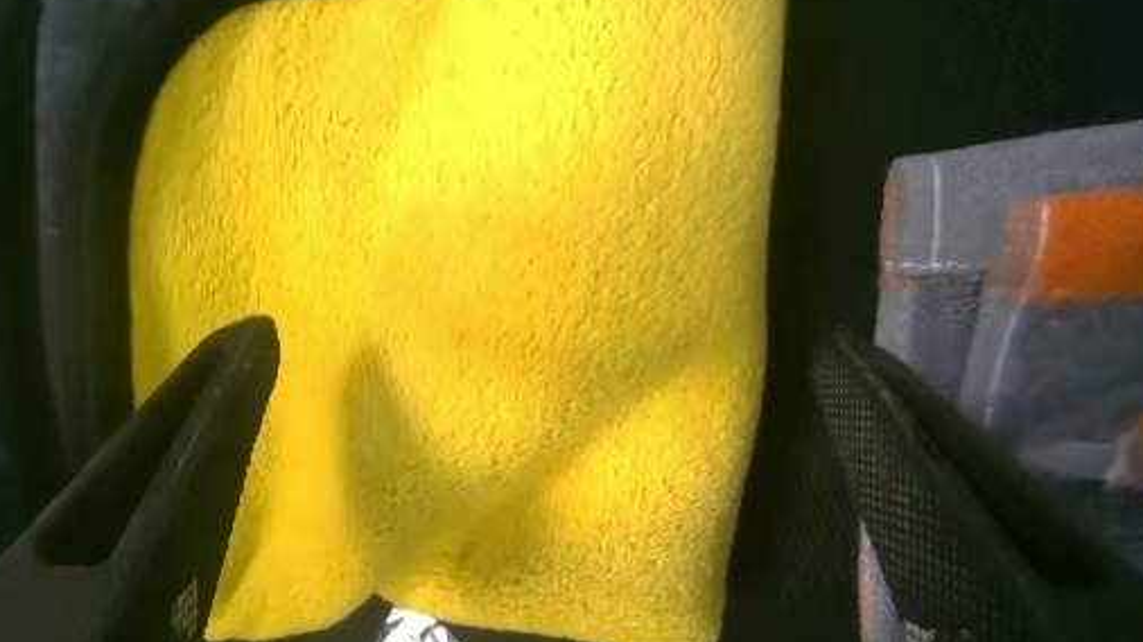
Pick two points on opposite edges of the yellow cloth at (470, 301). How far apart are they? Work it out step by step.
Physical size: about 12.9 cm
Edge pixels: (131, 286), (763, 314)
Size in pixels = sqrt((763 - 131)^2 + (314 - 286)^2) = 633 px
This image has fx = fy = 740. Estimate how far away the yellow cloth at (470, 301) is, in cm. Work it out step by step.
Depth = focal length * physical size / size in pixels = 740 * 12.9 / 633 = 15.1 cm
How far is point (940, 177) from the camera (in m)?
0.13
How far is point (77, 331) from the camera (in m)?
0.15
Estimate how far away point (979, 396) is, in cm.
13.2
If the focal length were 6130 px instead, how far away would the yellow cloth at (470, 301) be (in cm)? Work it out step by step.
Depth = focal length * physical size / size in pixels = 6130 * 12.9 / 633 = 124.9 cm
